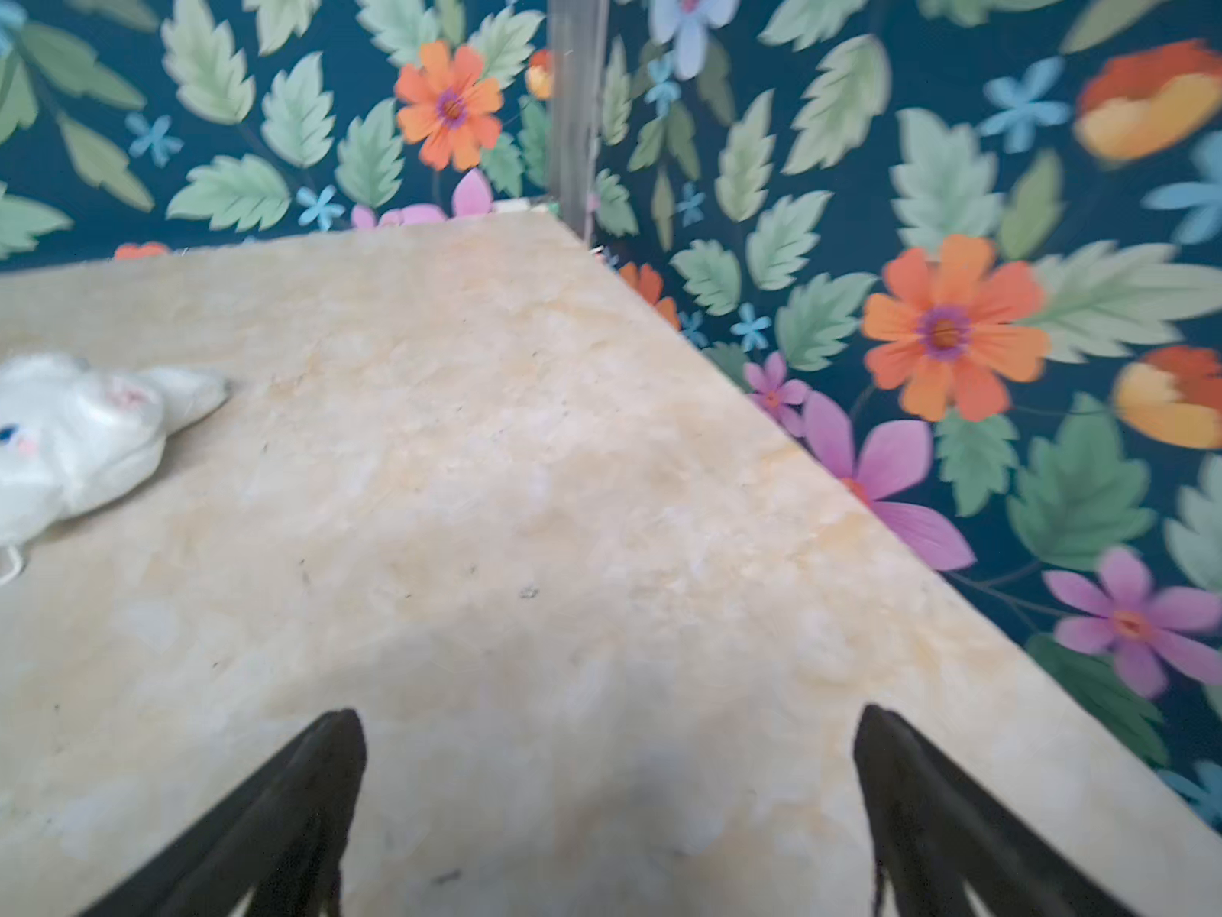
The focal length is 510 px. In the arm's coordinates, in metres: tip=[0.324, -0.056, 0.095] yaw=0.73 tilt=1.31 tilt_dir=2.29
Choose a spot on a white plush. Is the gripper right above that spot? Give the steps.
White plush: pixel (41, 444)
Where the gripper would land: (569, 866)
Error right in the image: about -0.202 m
Error up in the image: about 0.104 m
Image right, in the arm's axes = (cos(yaw), sin(yaw)) = (cos(0.73), sin(0.73)) = (0.745, 0.667)
Image up, in the arm's axes = (-sin(yaw), cos(yaw)) = (-0.667, 0.745)
Move = error right * image right + error up * image up = -0.202 * (0.745, 0.667) + 0.104 * (-0.667, 0.745) = (-0.220, -0.057) m
Goal = tip + move = (0.324, -0.056) + (-0.220, -0.057) = (0.104, -0.113) m
Distance to move = sqrt((-0.220)^2 + (-0.057)^2) = 0.227 m
Lined up (within 0.02 m)? 0.227 >= 0.02, so no
